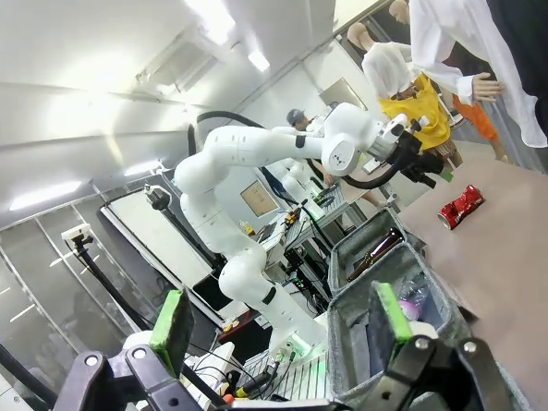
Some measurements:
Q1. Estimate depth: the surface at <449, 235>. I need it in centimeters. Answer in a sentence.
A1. From where the picture was taken, the surface at <449, 235> is about 73.5 cm away.

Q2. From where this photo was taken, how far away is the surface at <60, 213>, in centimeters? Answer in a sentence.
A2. Seen from the camera, the surface at <60, 213> lies at a depth of 347.6 cm.

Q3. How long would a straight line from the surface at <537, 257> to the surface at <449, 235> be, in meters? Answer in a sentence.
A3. The surface at <537, 257> and the surface at <449, 235> are 0.293 m apart.

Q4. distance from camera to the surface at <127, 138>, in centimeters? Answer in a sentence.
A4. The surface at <127, 138> sits 381.4 cm from the camera.

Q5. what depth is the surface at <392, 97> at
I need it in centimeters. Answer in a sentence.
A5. Looking through the camera, the surface at <392, 97> is about 217.2 cm away.

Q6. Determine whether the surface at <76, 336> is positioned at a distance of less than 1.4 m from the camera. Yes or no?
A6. no

